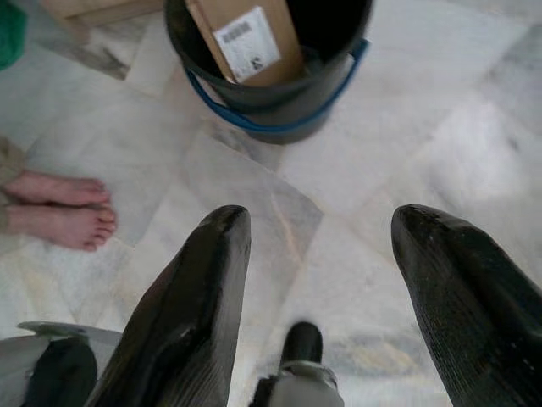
Is it pixel <200, 41> or pixel <334, 200> that's closer to the camera? Format: JSON

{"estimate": "pixel <200, 41>"}

Is it pixel <383, 374> or pixel <379, 149> that's closer to the camera? Format: JSON

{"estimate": "pixel <383, 374>"}

Is it pixel <406, 340> or pixel <478, 83> that's closer to the camera? Format: JSON

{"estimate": "pixel <406, 340>"}

Range to pixel <46, 231> (millimetres)? A rough figure will do. Format: JSON

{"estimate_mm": 717}

I want to know how far pixel <334, 200> is from pixel <46, 231>. Answer in millimetres. A rough figure will do. Format: JSON

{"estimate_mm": 597}

Tell me the distance between pixel <383, 374> and pixel <200, 41>. Answer in millimetres. A rough figure will do. Format: JSON

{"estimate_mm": 667}

